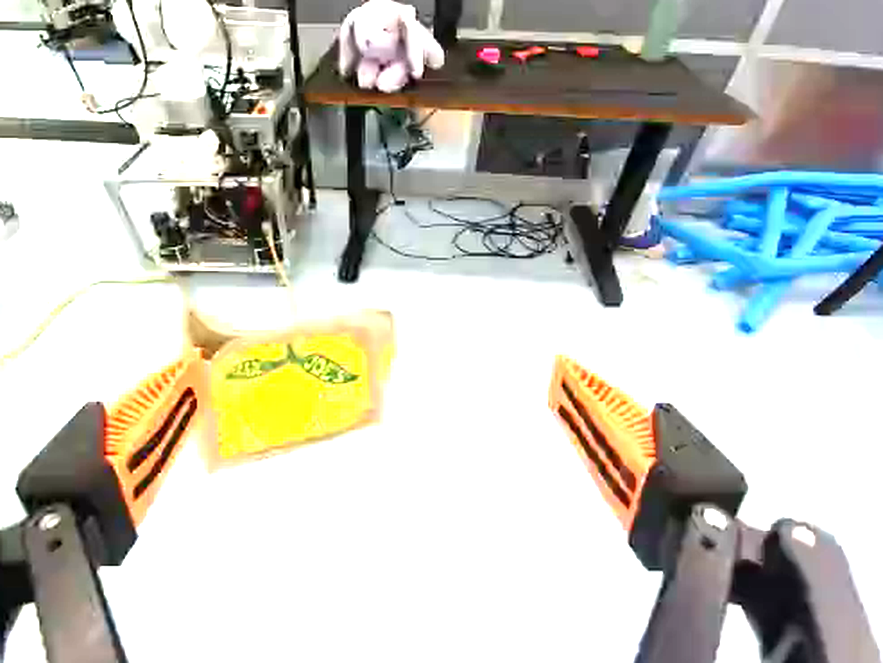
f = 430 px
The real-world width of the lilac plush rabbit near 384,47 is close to 23.8 cm.
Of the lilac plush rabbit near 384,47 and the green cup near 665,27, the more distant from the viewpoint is the green cup.
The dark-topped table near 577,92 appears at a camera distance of 107.9 cm.
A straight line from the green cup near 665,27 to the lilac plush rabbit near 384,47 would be 85.9 cm long.
